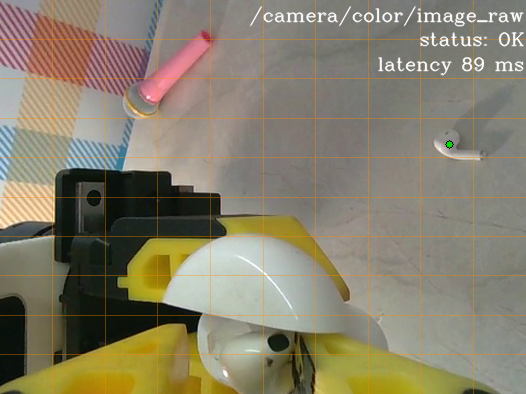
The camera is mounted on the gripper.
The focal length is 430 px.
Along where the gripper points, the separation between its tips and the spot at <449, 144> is 8 inches.
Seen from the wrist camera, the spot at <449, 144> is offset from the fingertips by 6 inches to the right.
